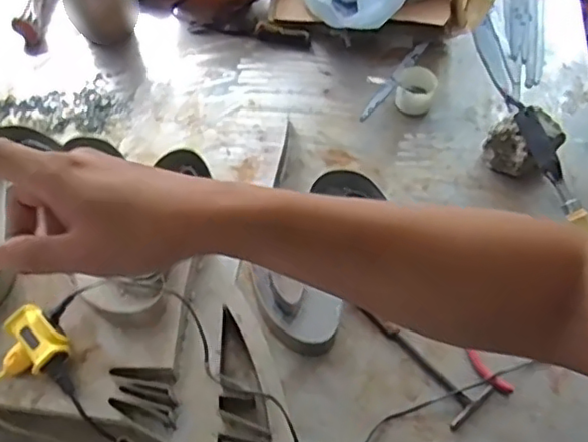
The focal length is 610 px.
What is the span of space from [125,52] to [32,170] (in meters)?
0.88

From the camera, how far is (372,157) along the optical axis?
1020mm

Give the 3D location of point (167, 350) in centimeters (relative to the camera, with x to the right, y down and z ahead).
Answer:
(-17.5, 17.8, 83.7)

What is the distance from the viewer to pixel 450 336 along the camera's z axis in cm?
40.1

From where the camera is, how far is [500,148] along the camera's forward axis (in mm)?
982

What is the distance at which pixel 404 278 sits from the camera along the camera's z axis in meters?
0.37

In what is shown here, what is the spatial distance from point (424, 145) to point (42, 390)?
0.70m

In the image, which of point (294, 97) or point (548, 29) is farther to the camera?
point (548, 29)

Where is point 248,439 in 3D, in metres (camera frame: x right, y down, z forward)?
(-0.056, 0.265, 0.738)

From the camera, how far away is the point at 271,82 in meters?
1.11

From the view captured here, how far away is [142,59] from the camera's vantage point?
1.20 m

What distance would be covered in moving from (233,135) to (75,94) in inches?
11.69

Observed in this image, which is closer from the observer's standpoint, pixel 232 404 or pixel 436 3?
pixel 232 404

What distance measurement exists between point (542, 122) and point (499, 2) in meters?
0.40

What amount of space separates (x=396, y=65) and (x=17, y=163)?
897mm

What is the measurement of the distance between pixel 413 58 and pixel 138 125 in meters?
0.53

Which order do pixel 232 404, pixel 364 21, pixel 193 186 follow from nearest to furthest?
1. pixel 193 186
2. pixel 232 404
3. pixel 364 21

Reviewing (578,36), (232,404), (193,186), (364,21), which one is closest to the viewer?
(193,186)

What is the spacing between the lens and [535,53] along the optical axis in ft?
3.79

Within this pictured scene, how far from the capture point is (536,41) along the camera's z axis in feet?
3.90

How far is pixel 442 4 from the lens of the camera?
3.793ft

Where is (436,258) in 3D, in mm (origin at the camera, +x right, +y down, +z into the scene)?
(86, 23, 366)

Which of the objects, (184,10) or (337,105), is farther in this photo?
(184,10)
